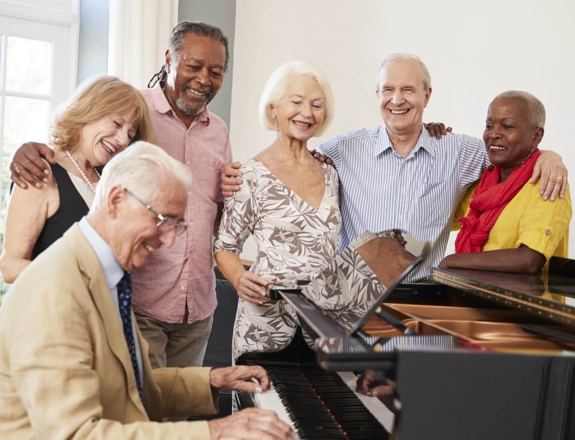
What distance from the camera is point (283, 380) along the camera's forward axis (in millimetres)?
1854

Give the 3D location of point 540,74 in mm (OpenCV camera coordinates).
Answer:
(1291, -740, 3225)

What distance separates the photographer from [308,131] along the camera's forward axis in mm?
2357

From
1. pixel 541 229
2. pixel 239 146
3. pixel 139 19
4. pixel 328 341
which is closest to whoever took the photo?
pixel 328 341

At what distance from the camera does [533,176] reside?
2209 millimetres

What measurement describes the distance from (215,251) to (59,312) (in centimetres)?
104

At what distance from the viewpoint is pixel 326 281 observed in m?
2.01

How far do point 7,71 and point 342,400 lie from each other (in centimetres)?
396

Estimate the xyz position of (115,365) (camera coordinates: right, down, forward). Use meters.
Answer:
(-0.40, 0.34, 1.49)

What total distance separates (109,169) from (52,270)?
0.28 m

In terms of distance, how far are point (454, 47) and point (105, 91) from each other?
2.31m

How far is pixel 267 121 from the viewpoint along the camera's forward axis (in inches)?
95.2

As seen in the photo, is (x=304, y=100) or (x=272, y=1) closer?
(x=304, y=100)

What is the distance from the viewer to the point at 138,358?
167 cm

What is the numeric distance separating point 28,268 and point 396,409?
88cm

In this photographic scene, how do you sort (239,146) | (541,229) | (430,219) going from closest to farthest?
(541,229), (430,219), (239,146)

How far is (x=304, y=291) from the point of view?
1998 millimetres

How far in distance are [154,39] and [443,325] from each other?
366cm

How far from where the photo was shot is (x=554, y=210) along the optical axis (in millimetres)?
2129

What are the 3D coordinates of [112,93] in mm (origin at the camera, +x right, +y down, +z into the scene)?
(-585, -421, 2115)

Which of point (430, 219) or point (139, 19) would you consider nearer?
point (430, 219)

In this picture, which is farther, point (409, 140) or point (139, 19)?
point (139, 19)

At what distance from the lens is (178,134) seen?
8.53 feet
